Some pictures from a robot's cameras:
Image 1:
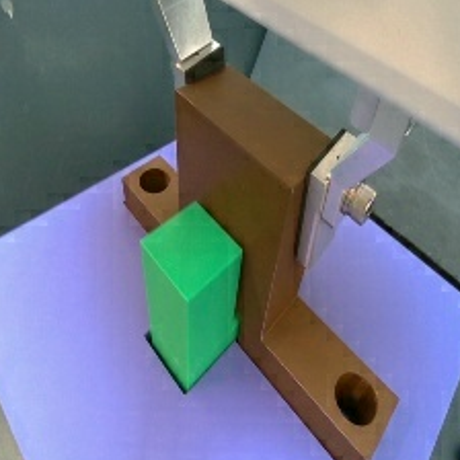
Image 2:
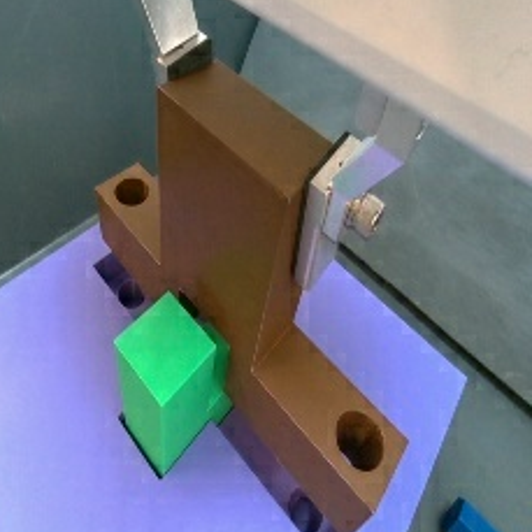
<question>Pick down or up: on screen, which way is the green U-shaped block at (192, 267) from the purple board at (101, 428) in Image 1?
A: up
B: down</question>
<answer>A</answer>
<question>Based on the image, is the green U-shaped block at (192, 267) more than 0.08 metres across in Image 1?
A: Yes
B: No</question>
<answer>B</answer>
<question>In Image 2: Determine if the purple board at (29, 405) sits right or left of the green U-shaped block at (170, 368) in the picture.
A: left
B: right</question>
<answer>A</answer>
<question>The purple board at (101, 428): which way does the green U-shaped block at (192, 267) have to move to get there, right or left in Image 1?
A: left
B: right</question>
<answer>A</answer>
